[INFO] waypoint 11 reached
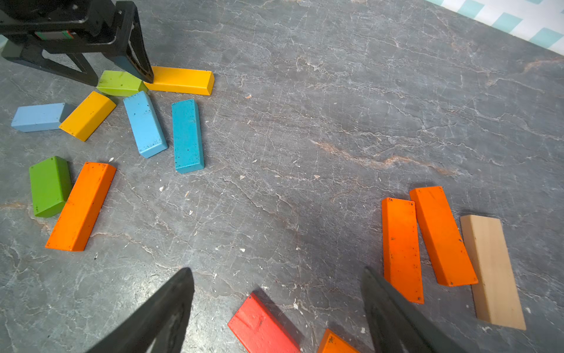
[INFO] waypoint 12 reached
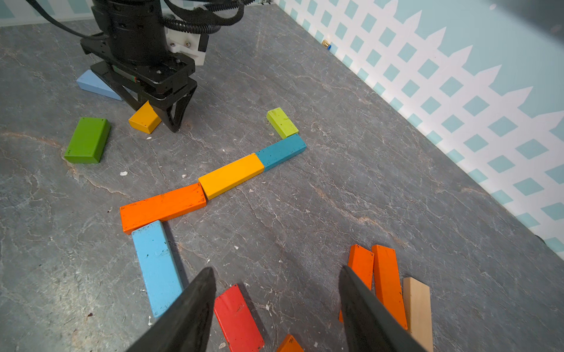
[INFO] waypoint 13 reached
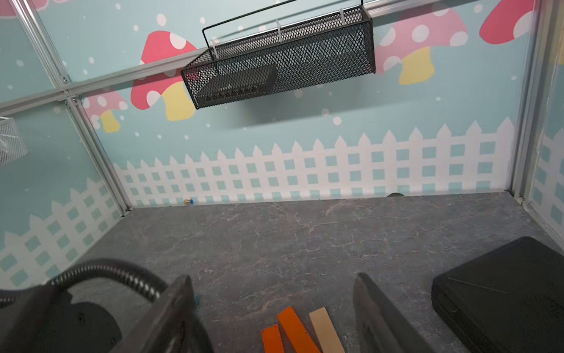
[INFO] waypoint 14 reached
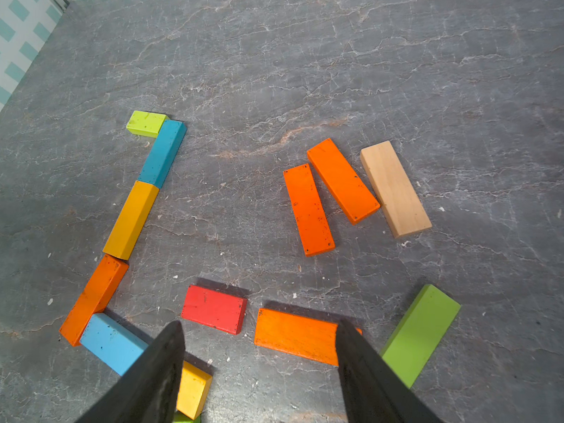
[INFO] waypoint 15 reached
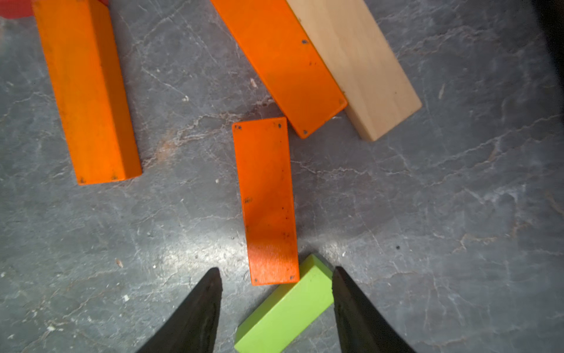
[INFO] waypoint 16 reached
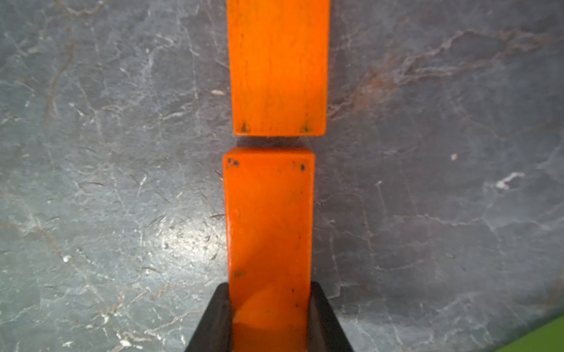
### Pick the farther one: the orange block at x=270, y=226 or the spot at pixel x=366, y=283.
The spot at pixel x=366, y=283

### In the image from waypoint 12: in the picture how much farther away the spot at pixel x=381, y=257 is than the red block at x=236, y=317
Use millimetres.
72 mm

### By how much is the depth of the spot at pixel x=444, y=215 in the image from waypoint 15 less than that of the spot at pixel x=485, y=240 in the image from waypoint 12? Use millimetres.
236 mm

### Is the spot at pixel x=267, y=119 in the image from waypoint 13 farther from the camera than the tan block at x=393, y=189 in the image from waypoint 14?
Yes

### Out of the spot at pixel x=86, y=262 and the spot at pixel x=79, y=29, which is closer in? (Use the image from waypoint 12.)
The spot at pixel x=86, y=262

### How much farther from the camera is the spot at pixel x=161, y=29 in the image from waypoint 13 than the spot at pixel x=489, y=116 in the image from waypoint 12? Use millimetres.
215 mm

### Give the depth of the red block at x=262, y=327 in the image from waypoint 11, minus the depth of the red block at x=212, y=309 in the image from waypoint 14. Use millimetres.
-55 mm

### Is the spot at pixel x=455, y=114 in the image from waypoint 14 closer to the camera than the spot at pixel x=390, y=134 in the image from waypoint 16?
No

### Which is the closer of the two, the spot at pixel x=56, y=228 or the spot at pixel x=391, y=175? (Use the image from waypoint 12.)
The spot at pixel x=56, y=228

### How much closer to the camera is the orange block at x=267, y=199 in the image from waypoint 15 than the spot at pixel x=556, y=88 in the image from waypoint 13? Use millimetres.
395 mm

